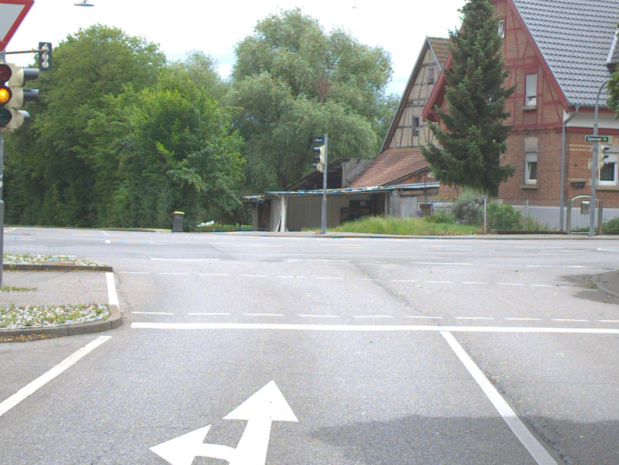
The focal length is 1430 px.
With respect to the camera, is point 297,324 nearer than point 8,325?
No

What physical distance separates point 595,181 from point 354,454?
151 feet

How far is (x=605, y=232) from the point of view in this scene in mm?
48828

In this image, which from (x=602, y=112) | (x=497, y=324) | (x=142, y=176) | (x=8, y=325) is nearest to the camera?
(x=8, y=325)

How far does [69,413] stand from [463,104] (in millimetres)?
44809

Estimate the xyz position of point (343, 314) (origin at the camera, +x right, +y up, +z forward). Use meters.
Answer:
(0.42, -1.00, 17.49)

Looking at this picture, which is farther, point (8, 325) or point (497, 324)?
point (497, 324)

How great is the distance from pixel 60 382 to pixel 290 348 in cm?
329

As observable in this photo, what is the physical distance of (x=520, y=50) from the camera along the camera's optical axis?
2236 inches

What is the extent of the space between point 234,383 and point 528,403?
2.27m

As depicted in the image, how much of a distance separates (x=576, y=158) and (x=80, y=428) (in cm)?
4560

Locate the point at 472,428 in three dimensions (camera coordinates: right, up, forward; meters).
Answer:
(1.08, -1.29, 9.42)

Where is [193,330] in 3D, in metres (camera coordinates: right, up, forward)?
(-1.21, -1.02, 14.91)

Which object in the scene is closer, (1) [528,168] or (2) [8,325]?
(2) [8,325]

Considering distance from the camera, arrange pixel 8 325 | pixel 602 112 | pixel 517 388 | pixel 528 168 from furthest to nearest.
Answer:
pixel 528 168
pixel 602 112
pixel 8 325
pixel 517 388

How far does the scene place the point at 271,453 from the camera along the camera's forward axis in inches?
328

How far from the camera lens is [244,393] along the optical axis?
1069 centimetres

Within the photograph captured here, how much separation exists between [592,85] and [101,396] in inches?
1758

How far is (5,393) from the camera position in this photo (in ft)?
33.5

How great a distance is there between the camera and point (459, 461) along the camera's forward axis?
827 cm

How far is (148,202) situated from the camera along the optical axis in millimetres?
76296

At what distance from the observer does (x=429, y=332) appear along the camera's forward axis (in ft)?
51.5

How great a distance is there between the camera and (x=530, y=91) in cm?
5605
